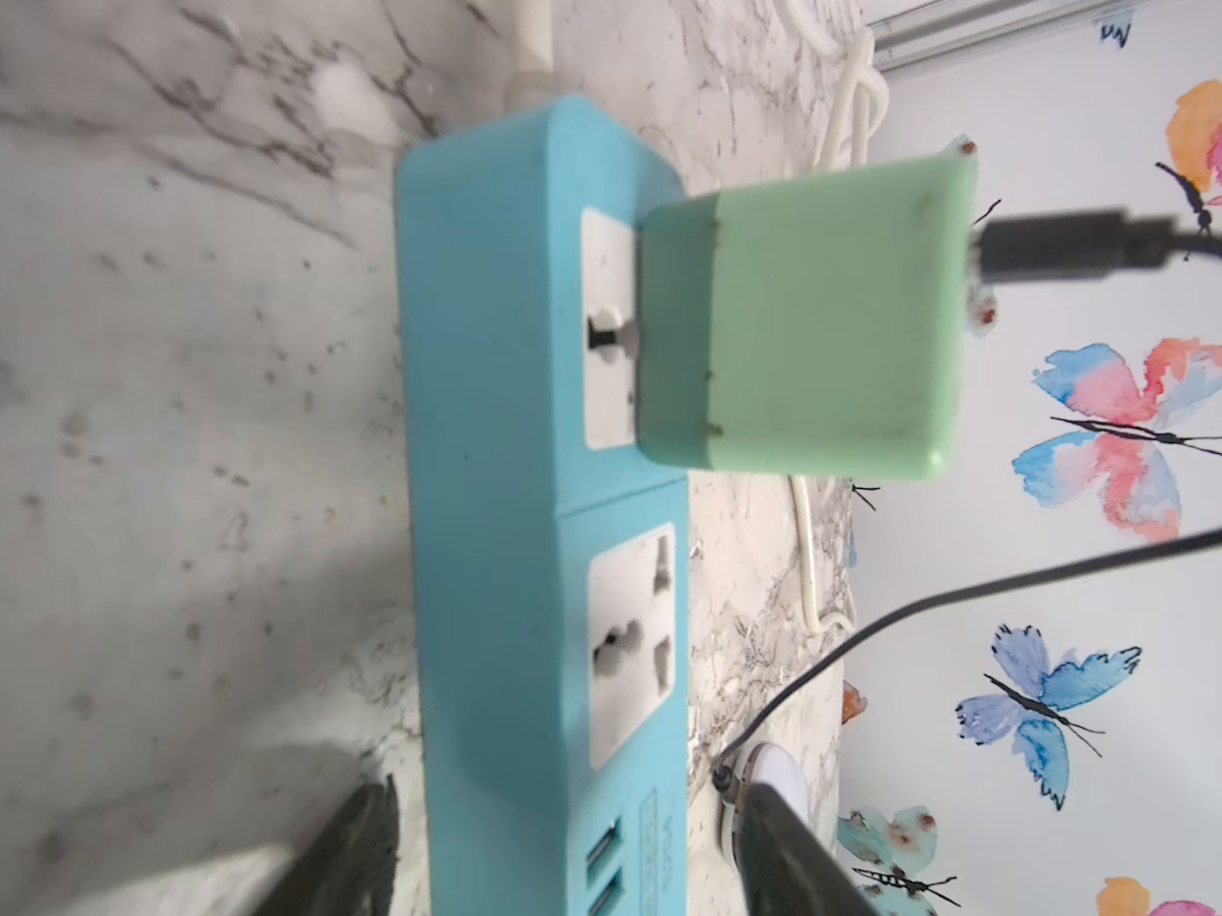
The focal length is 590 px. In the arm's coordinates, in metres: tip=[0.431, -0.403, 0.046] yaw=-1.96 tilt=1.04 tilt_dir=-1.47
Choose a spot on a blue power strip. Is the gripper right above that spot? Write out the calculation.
Blue power strip: at (506, 485)
Spot straight below the gripper: (555, 807)
Error right in the image ≈ -0.007 m
Error up in the image ≈ 0.049 m
Image right, in the arm's axes = (cos(yaw), sin(yaw)) = (cos(-1.96), sin(-1.96)) = (-0.379, -0.925)
Image up, in the arm's axes = (-sin(yaw), cos(yaw)) = (0.925, -0.379)
Move = error right * image right + error up * image up = -0.007 * (-0.379, -0.925) + 0.049 * (0.925, -0.379) = (0.048, -0.012) m
Goal = tip + move = (0.431, -0.403) + (0.048, -0.012) = (0.479, -0.415) m
Distance to move = sqrt(0.048^2 + (-0.012)^2) = 0.049 m
Lined up (within 0.02 m)? 0.049 >= 0.02, so no
